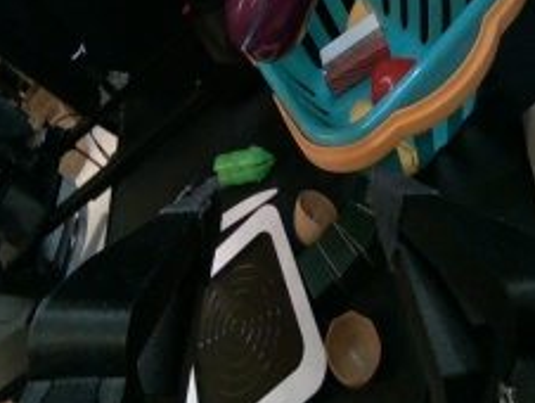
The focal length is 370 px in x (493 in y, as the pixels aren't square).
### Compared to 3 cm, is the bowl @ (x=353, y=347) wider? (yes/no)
yes

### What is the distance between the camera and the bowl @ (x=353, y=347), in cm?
about 34.3 cm

